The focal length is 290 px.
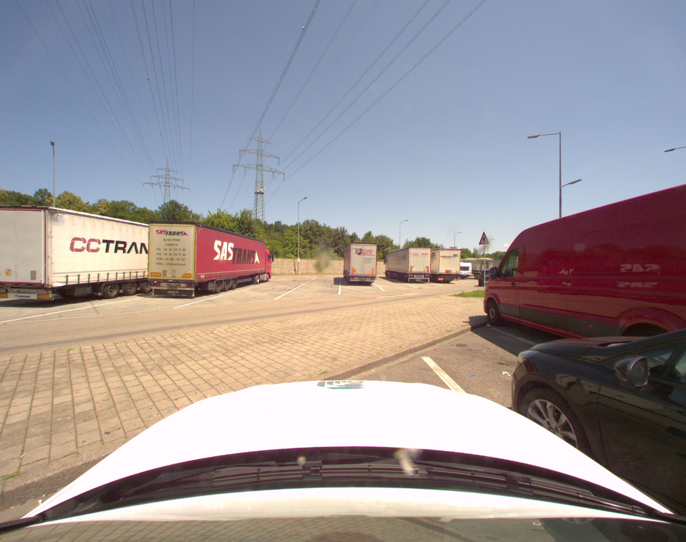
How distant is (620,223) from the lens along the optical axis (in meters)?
4.28

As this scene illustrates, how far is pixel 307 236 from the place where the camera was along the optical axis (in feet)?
182

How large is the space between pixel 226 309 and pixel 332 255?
47386 millimetres

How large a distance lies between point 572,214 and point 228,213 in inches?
1821

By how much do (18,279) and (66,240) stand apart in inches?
85.4

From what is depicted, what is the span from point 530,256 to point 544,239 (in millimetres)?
552

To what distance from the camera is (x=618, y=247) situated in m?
4.25

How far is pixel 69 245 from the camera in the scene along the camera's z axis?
473 inches

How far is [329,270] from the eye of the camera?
5395 centimetres

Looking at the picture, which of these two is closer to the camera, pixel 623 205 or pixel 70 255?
pixel 623 205

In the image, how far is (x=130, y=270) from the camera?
51.5ft

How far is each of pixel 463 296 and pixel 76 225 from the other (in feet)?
59.7

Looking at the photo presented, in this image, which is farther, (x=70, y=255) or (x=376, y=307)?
(x=70, y=255)

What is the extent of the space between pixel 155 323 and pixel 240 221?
129 ft

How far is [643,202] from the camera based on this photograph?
396 cm

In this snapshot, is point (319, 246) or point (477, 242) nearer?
point (477, 242)

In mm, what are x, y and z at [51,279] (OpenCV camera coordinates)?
(-11739, 329, 11309)

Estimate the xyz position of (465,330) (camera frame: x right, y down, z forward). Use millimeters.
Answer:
(3075, 1467, 7335)

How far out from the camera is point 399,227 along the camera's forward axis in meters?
69.1

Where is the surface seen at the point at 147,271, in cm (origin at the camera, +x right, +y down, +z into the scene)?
(-1171, 4, 1700)

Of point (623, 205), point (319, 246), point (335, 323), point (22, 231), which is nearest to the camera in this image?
point (623, 205)

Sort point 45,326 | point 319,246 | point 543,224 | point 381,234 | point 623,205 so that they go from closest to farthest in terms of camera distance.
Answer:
point 623,205 < point 543,224 < point 45,326 < point 319,246 < point 381,234

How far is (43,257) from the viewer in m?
11.1
